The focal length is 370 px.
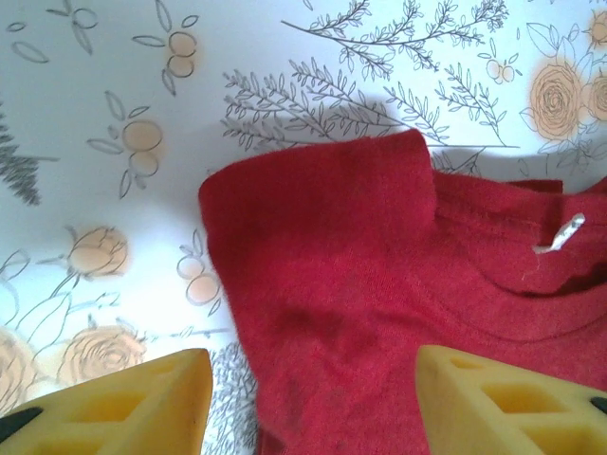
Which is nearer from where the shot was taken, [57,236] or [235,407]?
[57,236]

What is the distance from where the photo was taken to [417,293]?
15.4 centimetres

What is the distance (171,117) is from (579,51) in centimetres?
22.3

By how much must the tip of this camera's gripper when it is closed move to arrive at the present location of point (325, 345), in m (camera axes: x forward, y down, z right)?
(0.052, 0.012, 0.006)

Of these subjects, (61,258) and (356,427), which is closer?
(61,258)

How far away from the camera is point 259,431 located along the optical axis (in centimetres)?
15.6

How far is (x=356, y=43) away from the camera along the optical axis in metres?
0.16

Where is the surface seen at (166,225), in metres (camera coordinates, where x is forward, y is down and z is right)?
(0.137, -0.001, -0.052)

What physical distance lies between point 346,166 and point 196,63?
68mm

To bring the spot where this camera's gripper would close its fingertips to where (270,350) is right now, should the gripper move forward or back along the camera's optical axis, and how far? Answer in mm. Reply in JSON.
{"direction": "forward", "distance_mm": 47}

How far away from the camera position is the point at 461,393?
0.07 metres

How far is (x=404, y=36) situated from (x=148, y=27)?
0.11m

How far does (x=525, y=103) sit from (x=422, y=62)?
6.9cm

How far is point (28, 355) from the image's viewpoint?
125 mm

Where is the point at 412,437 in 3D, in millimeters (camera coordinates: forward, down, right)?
(169, 97, 49)

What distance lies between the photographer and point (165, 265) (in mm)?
138

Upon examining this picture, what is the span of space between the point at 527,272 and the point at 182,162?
16.2cm

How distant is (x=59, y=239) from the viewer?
0.13 m

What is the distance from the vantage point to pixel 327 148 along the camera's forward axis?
14.2 cm

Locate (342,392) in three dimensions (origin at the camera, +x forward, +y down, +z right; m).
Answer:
(0.152, 0.068, 0.015)

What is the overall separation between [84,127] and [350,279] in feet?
0.36

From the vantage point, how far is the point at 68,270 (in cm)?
12.7

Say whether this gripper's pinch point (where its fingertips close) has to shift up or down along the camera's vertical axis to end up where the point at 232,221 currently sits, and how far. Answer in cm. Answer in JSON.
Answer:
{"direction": "up", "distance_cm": 3.7}

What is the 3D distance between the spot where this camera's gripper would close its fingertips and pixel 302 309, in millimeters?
47

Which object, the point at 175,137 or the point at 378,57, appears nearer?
the point at 175,137
